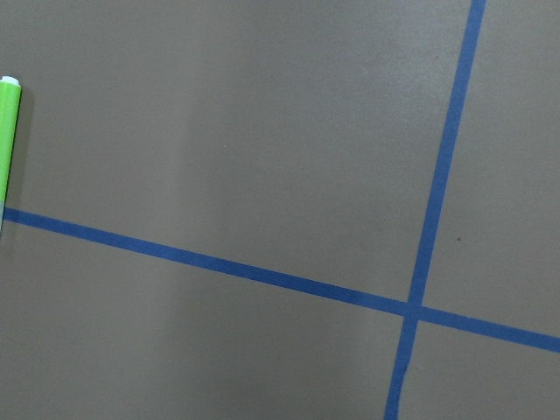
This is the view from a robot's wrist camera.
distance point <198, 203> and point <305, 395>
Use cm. 16.3cm
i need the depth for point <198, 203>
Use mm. 311mm
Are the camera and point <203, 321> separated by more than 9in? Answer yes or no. Yes
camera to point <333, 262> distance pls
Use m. 0.297m
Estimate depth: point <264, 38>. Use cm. 31.1cm
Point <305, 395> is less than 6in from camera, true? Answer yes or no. No
